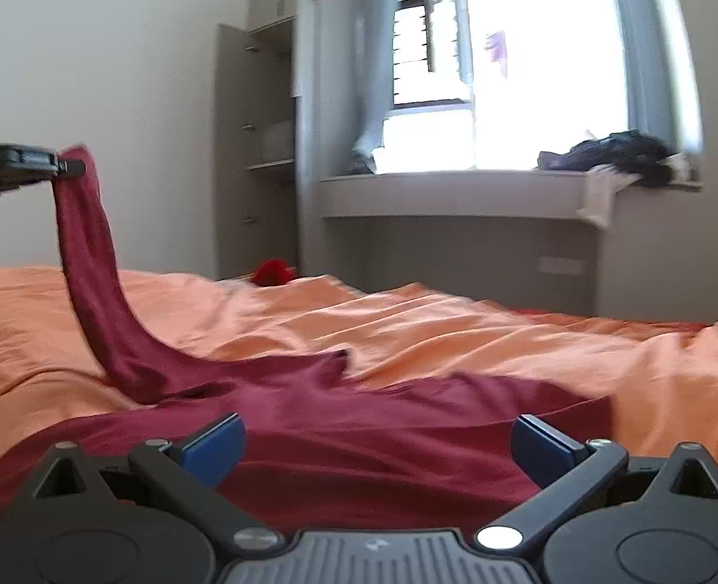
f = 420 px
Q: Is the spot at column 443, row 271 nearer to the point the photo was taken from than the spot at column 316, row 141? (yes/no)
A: No.
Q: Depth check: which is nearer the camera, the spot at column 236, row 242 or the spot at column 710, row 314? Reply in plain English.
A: I'd say the spot at column 710, row 314.
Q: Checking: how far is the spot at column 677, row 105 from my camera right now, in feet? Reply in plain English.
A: Depth: 4.8 feet.
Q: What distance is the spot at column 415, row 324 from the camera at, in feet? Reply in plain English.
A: I'd estimate 2.1 feet.
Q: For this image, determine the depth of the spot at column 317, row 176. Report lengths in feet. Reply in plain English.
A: Maybe 6.7 feet.
